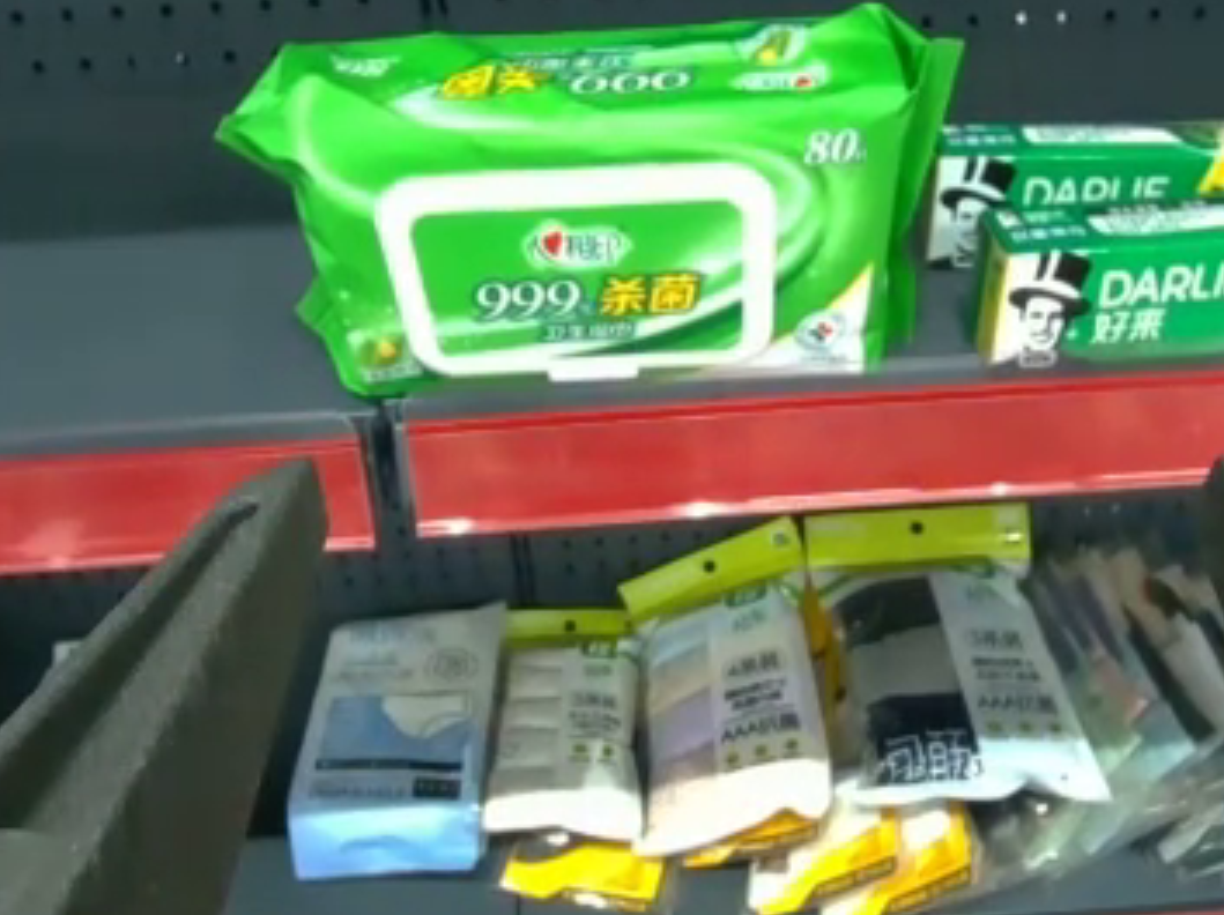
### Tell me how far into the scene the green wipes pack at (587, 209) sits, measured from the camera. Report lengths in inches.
12.8 inches.

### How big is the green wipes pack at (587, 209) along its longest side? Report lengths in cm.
18.4 centimetres.

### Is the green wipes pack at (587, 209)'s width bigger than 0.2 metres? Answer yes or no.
No.

